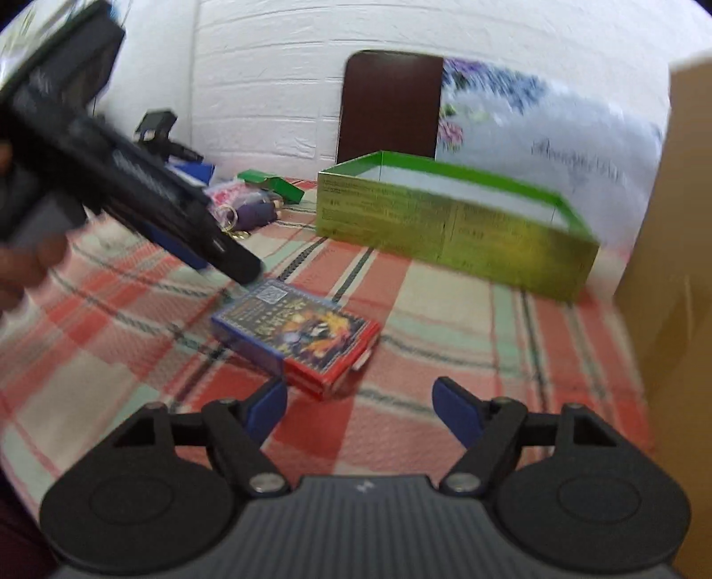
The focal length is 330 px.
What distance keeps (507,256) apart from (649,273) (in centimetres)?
14.3

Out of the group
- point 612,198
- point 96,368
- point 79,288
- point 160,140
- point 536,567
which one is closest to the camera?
point 536,567

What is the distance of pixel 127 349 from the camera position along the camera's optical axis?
177 millimetres

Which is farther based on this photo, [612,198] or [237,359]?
[612,198]

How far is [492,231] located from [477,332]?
98 millimetres

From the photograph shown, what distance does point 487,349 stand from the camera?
0.709 ft

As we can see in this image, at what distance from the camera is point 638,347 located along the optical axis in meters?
0.207

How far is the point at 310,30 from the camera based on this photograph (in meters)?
0.431

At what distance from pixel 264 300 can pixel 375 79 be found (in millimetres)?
453

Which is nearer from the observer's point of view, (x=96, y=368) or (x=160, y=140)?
(x=96, y=368)

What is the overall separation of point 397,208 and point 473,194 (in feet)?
0.694

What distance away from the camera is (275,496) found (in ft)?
0.176

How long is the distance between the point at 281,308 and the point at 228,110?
58.6 cm

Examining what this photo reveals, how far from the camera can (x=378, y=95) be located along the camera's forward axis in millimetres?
463

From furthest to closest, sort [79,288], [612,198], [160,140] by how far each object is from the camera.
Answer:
[160,140]
[612,198]
[79,288]

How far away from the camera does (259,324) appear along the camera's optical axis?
0.180 m

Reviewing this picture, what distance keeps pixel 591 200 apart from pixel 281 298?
516 mm

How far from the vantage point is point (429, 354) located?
208 mm

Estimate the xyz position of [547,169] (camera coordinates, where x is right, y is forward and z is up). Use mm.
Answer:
(290, 438, 219)

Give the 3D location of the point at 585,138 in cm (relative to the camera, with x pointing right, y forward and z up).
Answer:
(35.0, 38.9, 26.8)

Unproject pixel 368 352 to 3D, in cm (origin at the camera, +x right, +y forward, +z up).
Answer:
(0.2, 18.6, -2.5)

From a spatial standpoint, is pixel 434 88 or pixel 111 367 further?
pixel 434 88

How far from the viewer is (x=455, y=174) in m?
0.438
